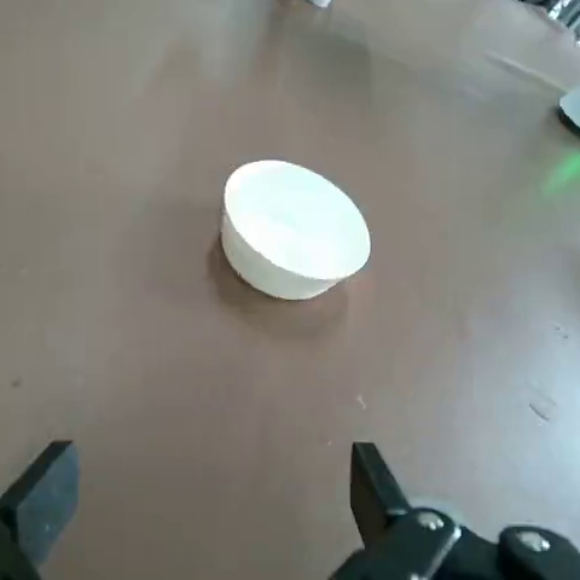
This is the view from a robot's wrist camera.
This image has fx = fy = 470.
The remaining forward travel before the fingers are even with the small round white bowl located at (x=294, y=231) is 10.0 inches.
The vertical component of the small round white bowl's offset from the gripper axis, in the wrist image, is 2.9 inches up.
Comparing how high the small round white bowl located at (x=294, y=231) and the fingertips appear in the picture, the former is higher.
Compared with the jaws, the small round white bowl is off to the right.
